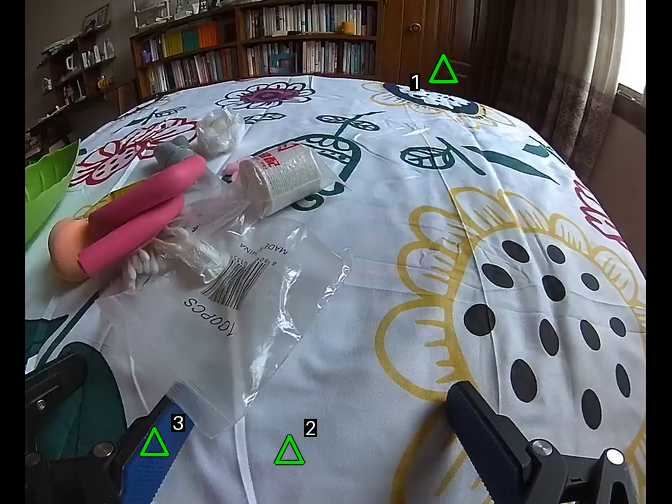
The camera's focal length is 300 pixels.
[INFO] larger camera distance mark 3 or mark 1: mark 1
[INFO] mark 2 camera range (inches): 3.5
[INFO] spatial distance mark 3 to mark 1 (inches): 84.4
